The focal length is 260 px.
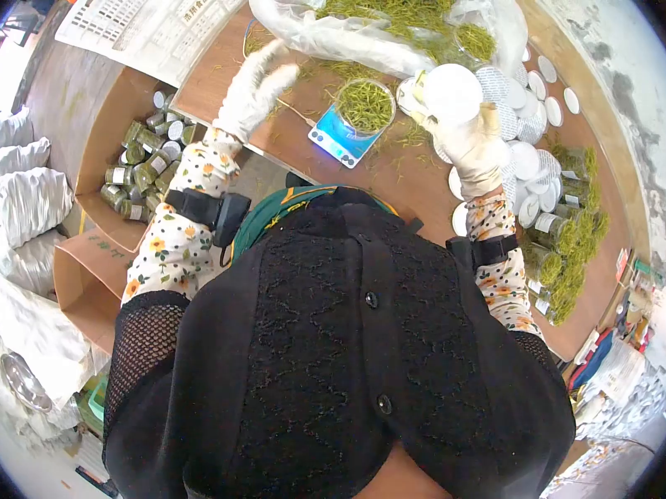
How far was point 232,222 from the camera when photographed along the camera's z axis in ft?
0.977

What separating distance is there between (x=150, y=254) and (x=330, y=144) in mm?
353

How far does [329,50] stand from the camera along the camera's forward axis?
36.9 centimetres

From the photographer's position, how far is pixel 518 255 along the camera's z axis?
0.967 feet

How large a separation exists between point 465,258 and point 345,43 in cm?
42.1

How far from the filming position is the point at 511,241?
30.0 centimetres

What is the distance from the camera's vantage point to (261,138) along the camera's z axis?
1.440ft

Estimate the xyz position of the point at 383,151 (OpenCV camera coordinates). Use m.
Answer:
(0.099, -0.188, 0.461)

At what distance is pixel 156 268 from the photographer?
233 millimetres

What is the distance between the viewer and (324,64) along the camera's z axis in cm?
40.7

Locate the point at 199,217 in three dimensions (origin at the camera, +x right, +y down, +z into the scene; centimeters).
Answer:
(-16.0, -3.8, 27.6)

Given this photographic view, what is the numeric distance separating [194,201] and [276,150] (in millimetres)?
234

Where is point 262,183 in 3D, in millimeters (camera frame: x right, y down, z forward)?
(-354, -333, 1225)

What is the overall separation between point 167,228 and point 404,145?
1.420 ft

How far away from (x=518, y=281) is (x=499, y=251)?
0.174 ft

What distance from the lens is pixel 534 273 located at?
1.477 feet

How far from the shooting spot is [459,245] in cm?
32.9
